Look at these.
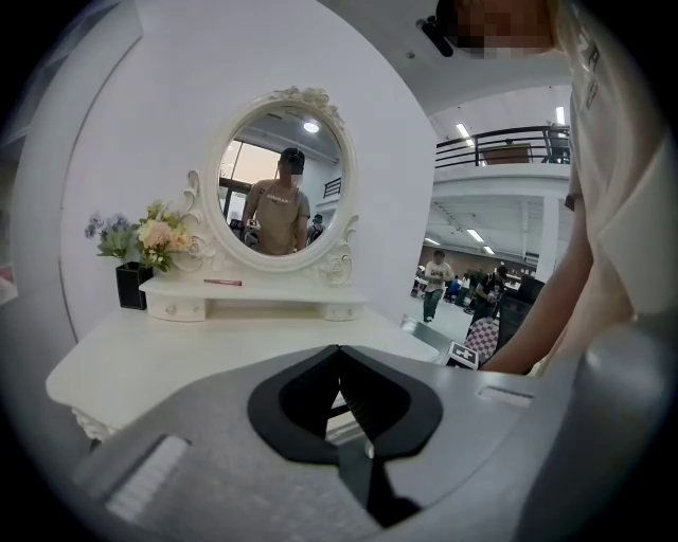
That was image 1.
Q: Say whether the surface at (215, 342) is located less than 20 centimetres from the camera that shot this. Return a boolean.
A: False
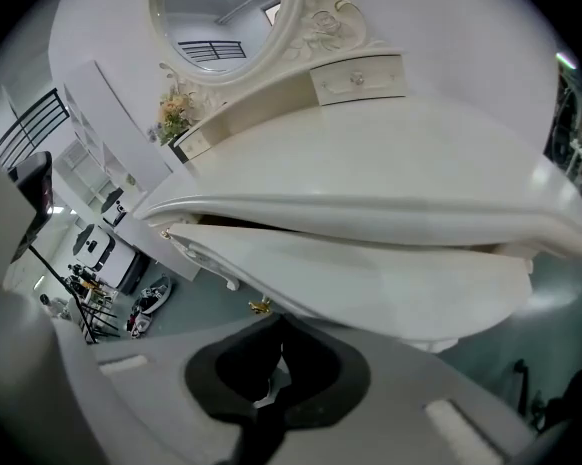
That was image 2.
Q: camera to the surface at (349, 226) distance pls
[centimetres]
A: 7.2 centimetres
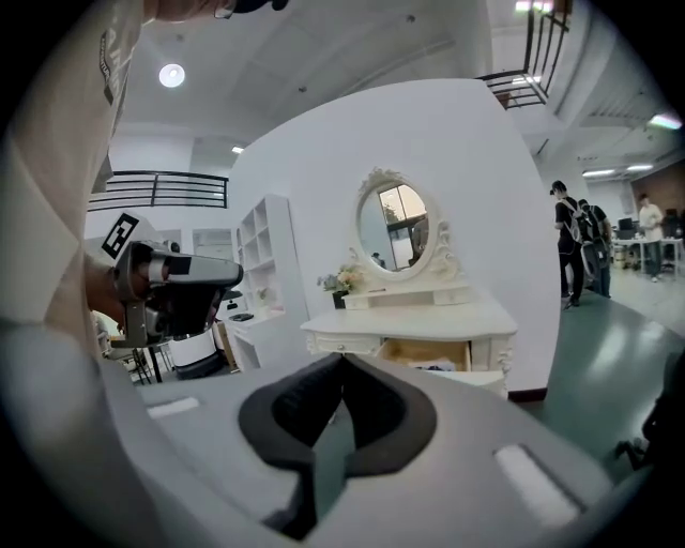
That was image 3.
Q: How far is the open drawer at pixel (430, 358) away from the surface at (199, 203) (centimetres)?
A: 454.6 centimetres
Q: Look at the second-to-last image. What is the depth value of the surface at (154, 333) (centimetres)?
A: 93.1 centimetres
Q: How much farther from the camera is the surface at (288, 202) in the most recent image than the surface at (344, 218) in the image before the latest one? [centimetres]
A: 156.9 centimetres
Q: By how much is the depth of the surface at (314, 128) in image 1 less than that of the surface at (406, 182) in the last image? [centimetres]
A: 33.8 centimetres
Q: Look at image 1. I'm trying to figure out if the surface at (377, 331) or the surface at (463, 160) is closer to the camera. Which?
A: The surface at (377, 331)
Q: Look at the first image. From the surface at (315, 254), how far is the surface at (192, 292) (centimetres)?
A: 42.9 centimetres
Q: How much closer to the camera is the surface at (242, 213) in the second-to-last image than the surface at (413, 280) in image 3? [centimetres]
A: 82.2 centimetres
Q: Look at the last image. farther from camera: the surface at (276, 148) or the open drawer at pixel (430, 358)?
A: The surface at (276, 148)
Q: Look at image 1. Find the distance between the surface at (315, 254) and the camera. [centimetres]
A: 62.1 centimetres
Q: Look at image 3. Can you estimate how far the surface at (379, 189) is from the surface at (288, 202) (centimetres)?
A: 106.9 centimetres
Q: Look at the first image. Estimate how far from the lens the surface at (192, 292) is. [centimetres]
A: 33.6 centimetres
